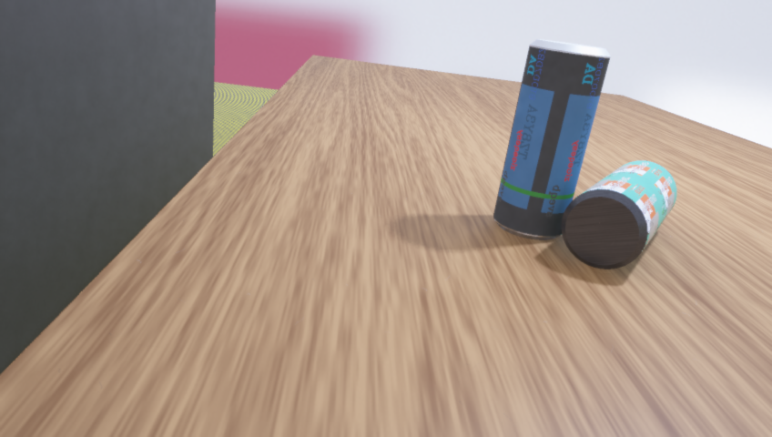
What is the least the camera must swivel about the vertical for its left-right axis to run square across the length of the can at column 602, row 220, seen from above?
32°.
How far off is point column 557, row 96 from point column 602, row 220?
8.5 cm.
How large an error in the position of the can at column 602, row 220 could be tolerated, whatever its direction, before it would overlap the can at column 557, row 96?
0.4 cm.
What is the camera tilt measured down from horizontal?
21°.
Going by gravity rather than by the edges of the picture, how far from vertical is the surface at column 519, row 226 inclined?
0°.
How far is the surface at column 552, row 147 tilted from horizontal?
90°.
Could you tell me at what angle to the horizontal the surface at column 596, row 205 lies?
90°.
